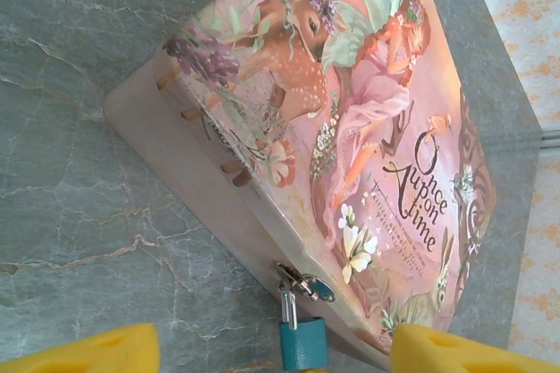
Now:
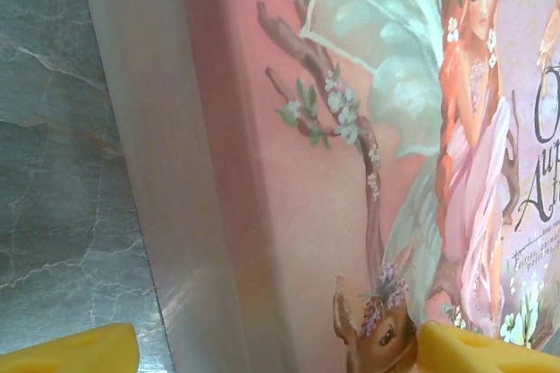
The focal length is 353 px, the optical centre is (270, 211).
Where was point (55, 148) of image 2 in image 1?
[45, 106]
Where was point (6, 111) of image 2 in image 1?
[15, 76]
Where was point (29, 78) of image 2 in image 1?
[32, 58]
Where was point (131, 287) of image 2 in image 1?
[90, 216]
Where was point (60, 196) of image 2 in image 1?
[45, 139]
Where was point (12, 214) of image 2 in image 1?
[9, 145]
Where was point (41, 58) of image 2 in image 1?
[42, 46]
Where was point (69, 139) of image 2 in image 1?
[55, 101]
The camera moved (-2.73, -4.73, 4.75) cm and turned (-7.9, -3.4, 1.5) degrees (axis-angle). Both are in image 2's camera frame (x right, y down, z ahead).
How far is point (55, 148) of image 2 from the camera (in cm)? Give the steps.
Same point in image 1: (45, 106)
Lens distortion: small
With the camera's turn undone = (45, 106) rotated by (7.9, 3.4, -1.5) degrees = (60, 61)
Parallax in y = 61 − 148 = -87 px
Pixels from centre = 61 − 211 = -150 px
Depth = (focal length × move down − pixels from centre × move ahead) / parallax = (353 × (-4.73) − (-150) × 4.75) / (-87) = (-1669.69 − (-712.5)) / (-87) = -957.19 / (-87) = 11.0 cm
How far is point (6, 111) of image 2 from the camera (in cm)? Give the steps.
Same point in image 1: (15, 76)
Lens distortion: small
With the camera's turn undone = (15, 76) rotated by (7.9, 3.4, -1.5) degrees = (27, 31)
Parallax in y = 31 − 111 = -80 px
Pixels from centre = 31 − 211 = -180 px
Depth = (focal length × move down − pixels from centre × move ahead) / parallax = (353 × (-4.73) − (-180) × 4.75) / (-80) = (-1669.69 − (-855)) / (-80) = -814.69 / (-80) = 10.2 cm
